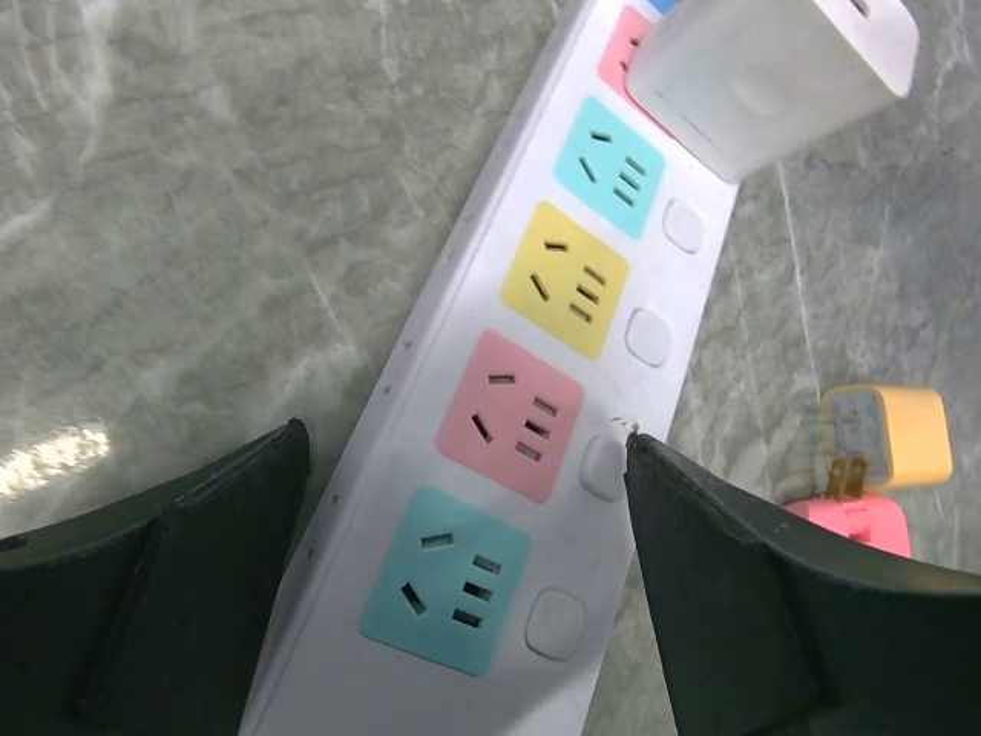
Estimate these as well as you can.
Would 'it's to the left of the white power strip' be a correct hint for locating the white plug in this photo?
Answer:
no
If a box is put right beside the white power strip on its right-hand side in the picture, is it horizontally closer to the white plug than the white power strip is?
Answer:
yes
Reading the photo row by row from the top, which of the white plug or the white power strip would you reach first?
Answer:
the white plug
